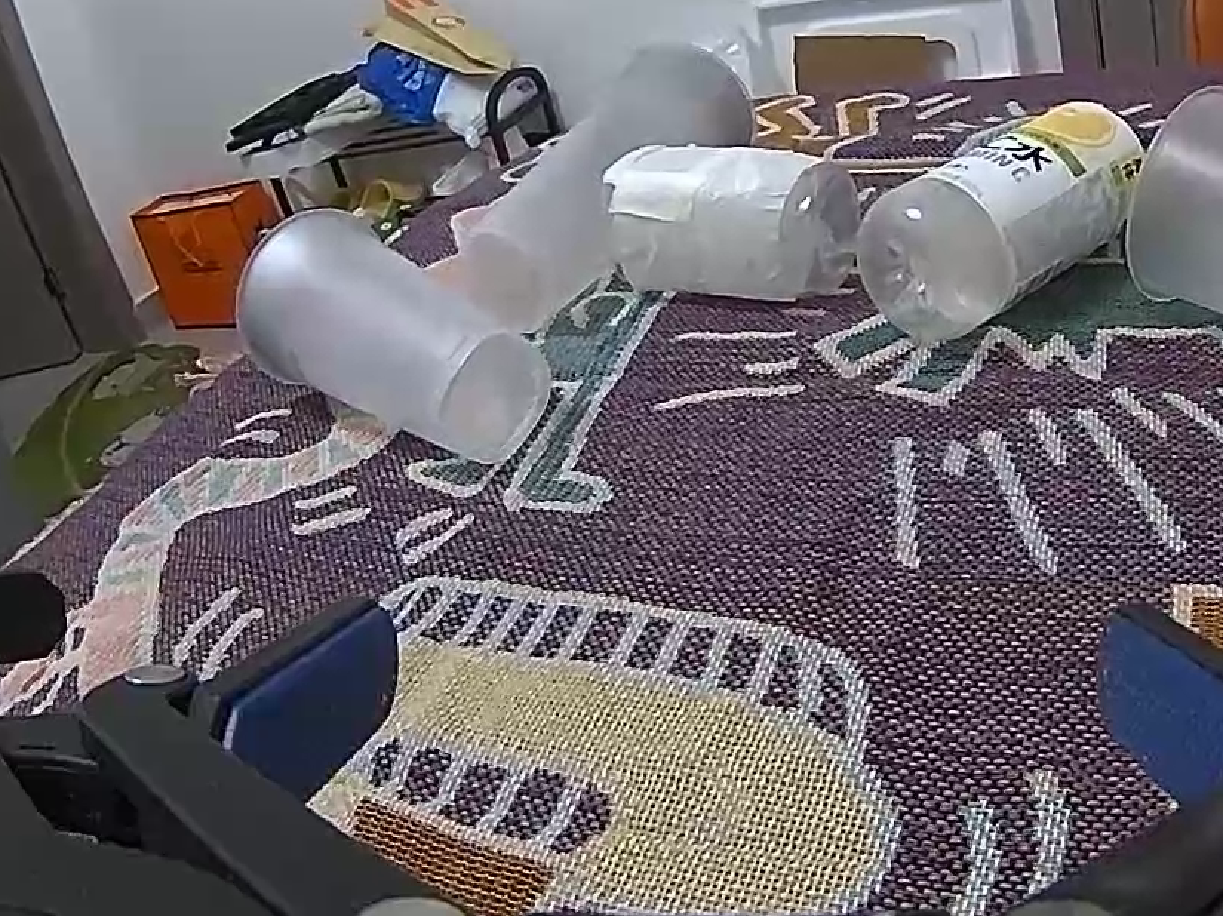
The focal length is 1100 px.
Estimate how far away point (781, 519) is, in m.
0.345
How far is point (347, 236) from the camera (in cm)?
46.1
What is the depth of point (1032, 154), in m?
0.408
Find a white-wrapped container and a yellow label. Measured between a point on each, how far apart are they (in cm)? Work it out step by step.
White-wrapped container: at (724, 220), depth ~ 44.7 cm
Yellow label: at (1005, 220), depth ~ 38.8 cm
Gap across the image ~ 10.2 cm
Depth gap = 44.7 - 38.8 = 5.9 cm
Distance = sqrt(gap across the image**2 + depth gap**2) = sqrt(10.2**2 + 5.9**2) = 11.8 cm
